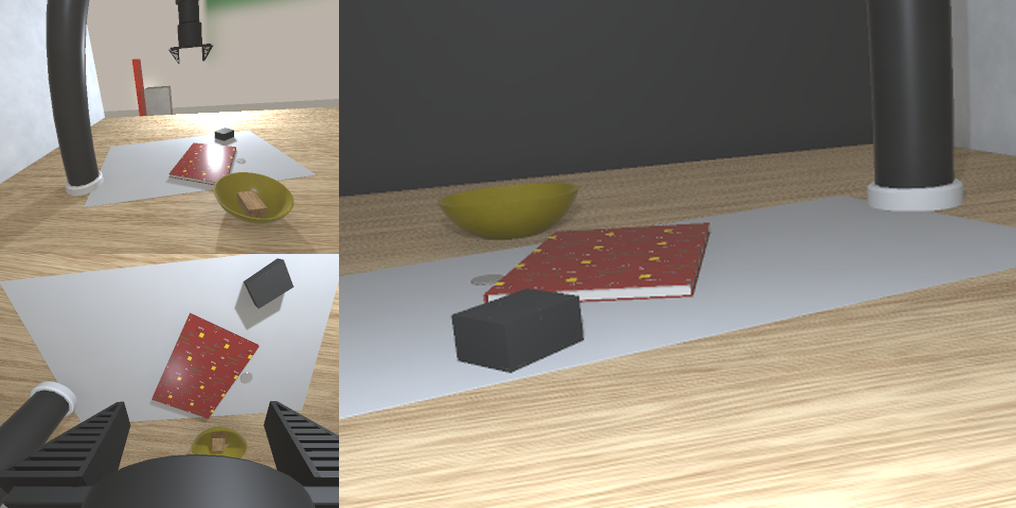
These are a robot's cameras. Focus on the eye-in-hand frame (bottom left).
What distance along the pointing axis separates the jaws from the book @ (202, 367)? Measure in millimetres. Reply in plain English.
Answer: 263 mm in the pointing direction.
Compared with the jaws, is the book @ (202, 367) on the left or the right? Reply in plain English.
Answer: The answer is right.
How far must you still advance to be level with the block @ (268, 282)? Measure in millimetres. Reply in plain English.
Answer: Roughly 248 mm.
